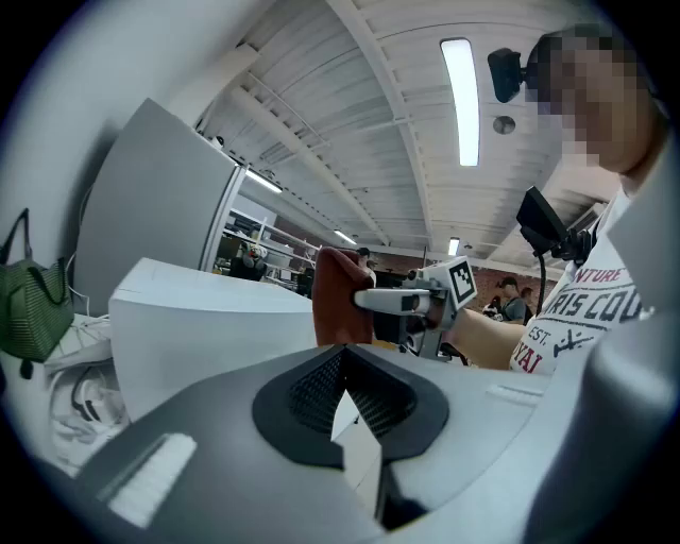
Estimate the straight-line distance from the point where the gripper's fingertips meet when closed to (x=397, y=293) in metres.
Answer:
0.105

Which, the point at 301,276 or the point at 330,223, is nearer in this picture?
the point at 301,276

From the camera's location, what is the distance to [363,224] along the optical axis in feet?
14.508

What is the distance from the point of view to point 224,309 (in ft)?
0.654

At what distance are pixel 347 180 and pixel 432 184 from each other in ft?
4.909

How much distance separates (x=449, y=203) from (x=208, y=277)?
3.379m

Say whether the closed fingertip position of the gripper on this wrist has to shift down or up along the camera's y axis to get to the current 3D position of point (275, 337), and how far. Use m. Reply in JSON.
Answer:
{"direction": "down", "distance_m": 0.077}

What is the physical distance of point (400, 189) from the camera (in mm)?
2629

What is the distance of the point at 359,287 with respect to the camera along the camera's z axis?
0.198 metres

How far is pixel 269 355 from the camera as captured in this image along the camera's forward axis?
274 mm

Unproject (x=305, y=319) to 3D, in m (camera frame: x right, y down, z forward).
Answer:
(-0.078, 0.112, 0.345)

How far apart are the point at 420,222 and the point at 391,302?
12.970 ft

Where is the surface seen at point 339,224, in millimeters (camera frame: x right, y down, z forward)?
(-26, -1338, 4700)

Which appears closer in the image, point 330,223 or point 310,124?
point 310,124

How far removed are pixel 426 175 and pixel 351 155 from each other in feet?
3.886

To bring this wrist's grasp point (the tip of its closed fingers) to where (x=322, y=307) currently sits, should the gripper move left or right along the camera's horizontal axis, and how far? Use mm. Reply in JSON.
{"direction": "left", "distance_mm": 30}

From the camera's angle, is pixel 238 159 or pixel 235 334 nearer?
pixel 235 334

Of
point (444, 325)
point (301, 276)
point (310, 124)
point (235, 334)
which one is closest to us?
point (444, 325)

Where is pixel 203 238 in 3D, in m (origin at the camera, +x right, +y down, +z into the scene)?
(-0.589, -0.133, 0.562)

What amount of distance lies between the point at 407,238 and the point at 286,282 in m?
3.487

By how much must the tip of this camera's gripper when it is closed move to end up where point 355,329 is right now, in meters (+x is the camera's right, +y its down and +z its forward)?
(0.010, 0.020, 0.077)

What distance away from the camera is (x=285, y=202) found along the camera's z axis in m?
4.087

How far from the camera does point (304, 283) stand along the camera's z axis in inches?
130.69

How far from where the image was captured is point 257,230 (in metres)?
3.405

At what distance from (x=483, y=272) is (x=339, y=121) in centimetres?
484.2

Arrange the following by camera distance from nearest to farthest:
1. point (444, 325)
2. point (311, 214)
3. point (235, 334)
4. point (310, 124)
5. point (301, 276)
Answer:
point (444, 325) < point (235, 334) < point (310, 124) < point (301, 276) < point (311, 214)

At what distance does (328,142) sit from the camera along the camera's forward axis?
6.091 feet
